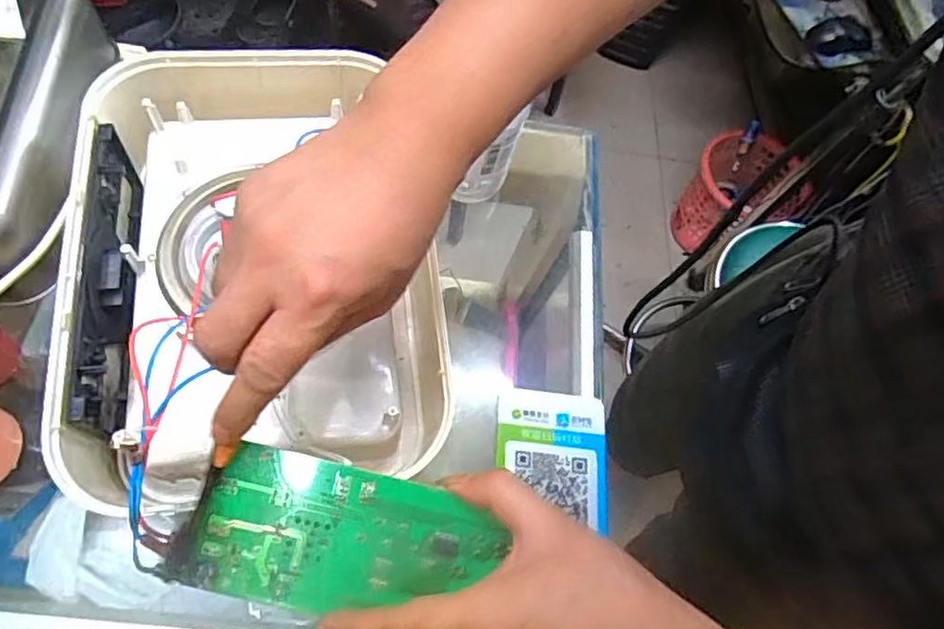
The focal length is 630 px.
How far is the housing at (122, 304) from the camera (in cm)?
47.0
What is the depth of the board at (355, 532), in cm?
32.5
